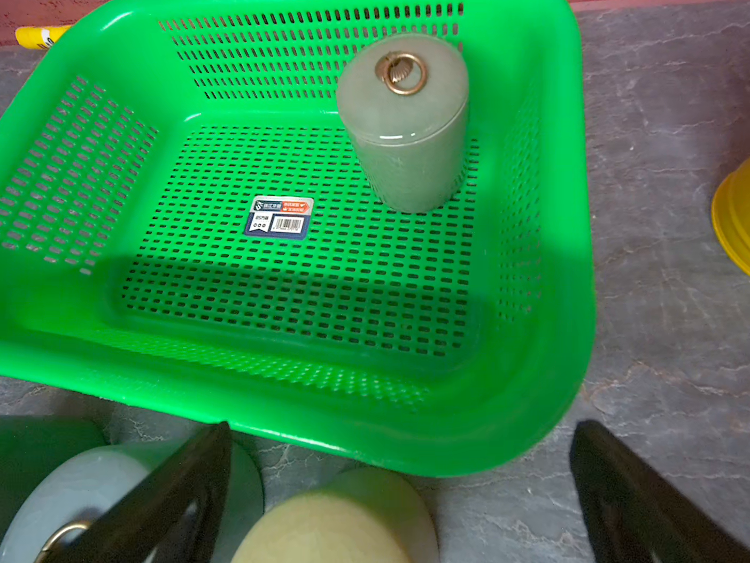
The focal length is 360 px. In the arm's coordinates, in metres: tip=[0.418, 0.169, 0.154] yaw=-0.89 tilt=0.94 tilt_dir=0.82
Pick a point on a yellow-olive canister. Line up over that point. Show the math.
Yellow-olive canister: pixel (331, 525)
Where the gripper would land: (418, 441)
Error right in the picture ≈ -0.033 m
Error up in the picture ≈ -0.027 m
Picture right, in the arm's axes = (cos(yaw), sin(yaw)) = (cos(-0.89), sin(-0.89)) = (0.629, -0.777)
Picture up, in the arm's axes = (-sin(yaw), cos(yaw)) = (0.777, 0.629)
Move = error right · picture right + error up · picture up = -0.033 · (0.629, -0.777) + (-0.027) · (0.777, 0.629) = (-0.042, 0.009) m
New position = tip + move = (0.418, 0.169) + (-0.042, 0.009) = (0.376, 0.178) m
Distance to move = √((-0.042)² + 0.009²) = 0.043 m
Lined up before the move (within 0.02 m)? 0.043 ≥ 0.02, so no
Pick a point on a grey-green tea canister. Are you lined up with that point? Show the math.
Grey-green tea canister: pixel (403, 130)
Where the gripper would land: (418, 441)
Error right in the picture ≈ -0.005 m
Error up in the picture ≈ 0.140 m
Picture right, in the arm's axes = (cos(yaw), sin(yaw)) = (cos(-0.89), sin(-0.89)) = (0.629, -0.777)
Picture up, in the arm's axes = (-sin(yaw), cos(yaw)) = (0.777, 0.629)
Move = error right · picture right + error up · picture up = -0.005 · (0.629, -0.777) + 0.140 · (0.777, 0.629) = (0.106, 0.092) m
New position = tip + move = (0.418, 0.169) + (0.106, 0.092) = (0.524, 0.261) m
Distance to move = √(0.106² + 0.092²) = 0.140 m
Lined up (within 0.02 m)? 0.140 ≥ 0.02, so no
